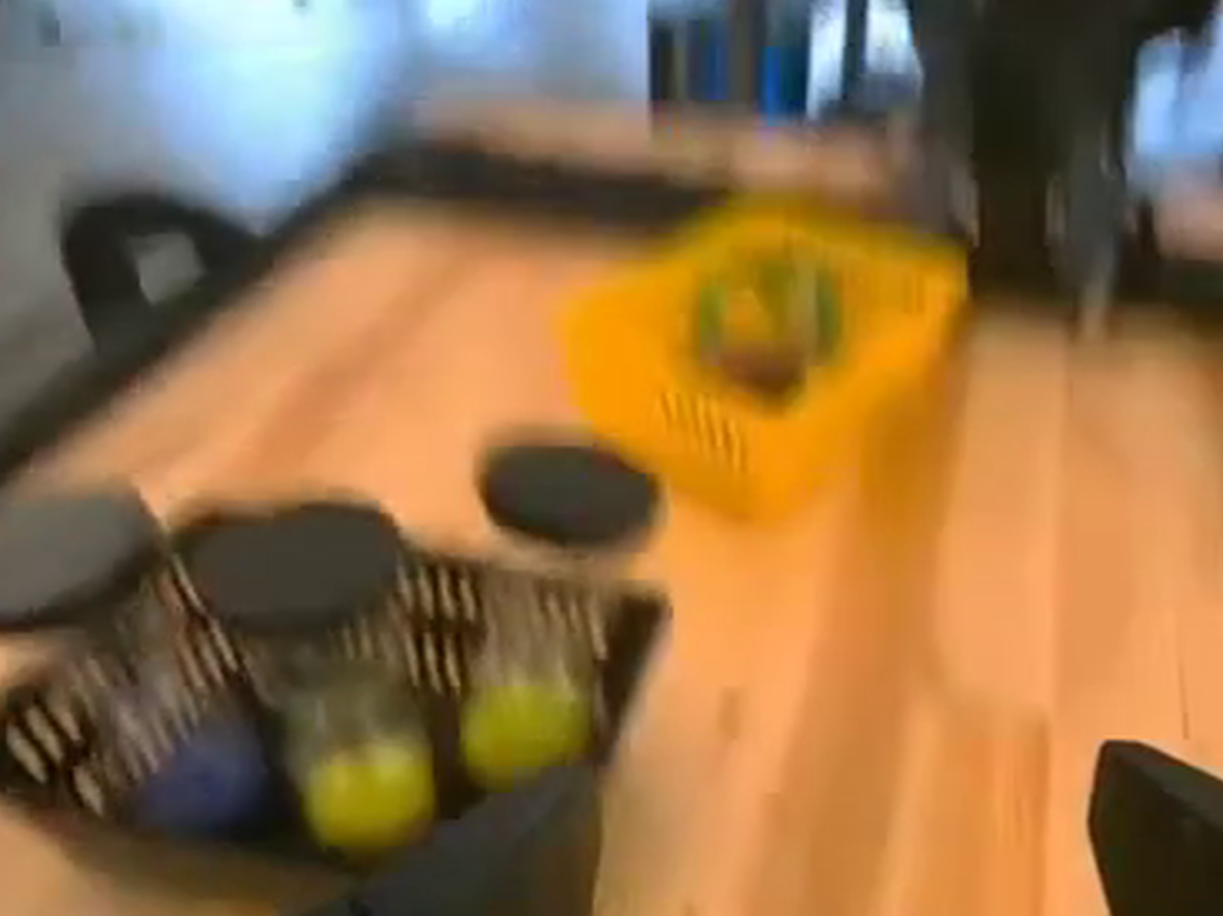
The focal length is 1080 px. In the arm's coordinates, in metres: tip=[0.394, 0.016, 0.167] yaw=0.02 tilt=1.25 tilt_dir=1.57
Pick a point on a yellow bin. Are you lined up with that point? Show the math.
Yellow bin: pixel (741, 441)
Going straight down, the gripper lands: below the image
Gap right in the image ≈ -0.012 m
Gap up in the image ≈ 0.267 m
Image right, in the arm's axes = (cos(yaw), sin(yaw)) = (cos(0.02), sin(0.02)) = (1.000, 0.020)
Image up, in the arm's axes = (-sin(yaw), cos(yaw)) = (-0.020, 1.000)
Move = gap right × image right + gap up × image up = -0.012 × (1.000, 0.020) + 0.267 × (-0.020, 1.000) = (-0.017, 0.267) m
Goal = tip + move = (0.394, 0.016) + (-0.017, 0.267) = (0.377, 0.283) m
Distance to move = √((-0.017)² + 0.267²) = 0.268 m
Lined up (within 0.02 m)? 0.268 ≥ 0.02, so no
